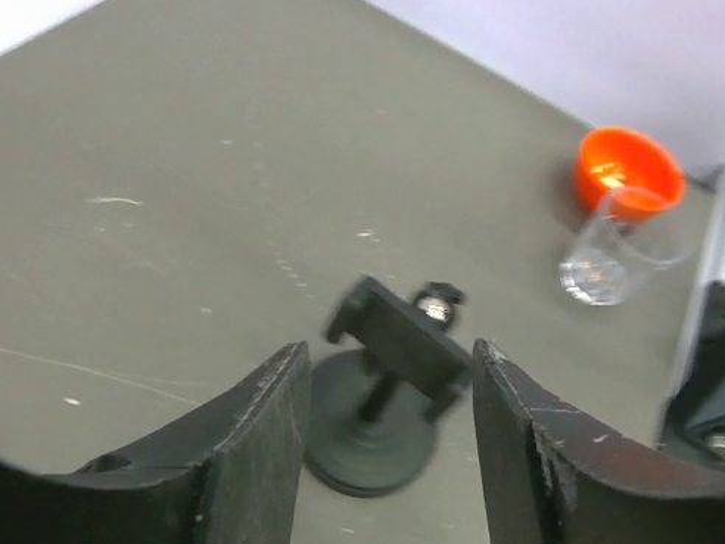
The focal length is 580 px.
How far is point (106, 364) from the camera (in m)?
0.417
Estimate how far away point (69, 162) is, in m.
0.501
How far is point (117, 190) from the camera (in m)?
0.498
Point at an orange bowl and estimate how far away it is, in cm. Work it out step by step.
Position in the image: (618, 157)
Opposite edges: (577, 164), (684, 183)
Apparent span = sqrt((684 - 577)^2 + (183 - 164)^2) = 109 px
Actual span: about 11.6 cm
Distance = focal length * actual span / apparent span = 580 * 11.6 / 109 = 61.7 cm
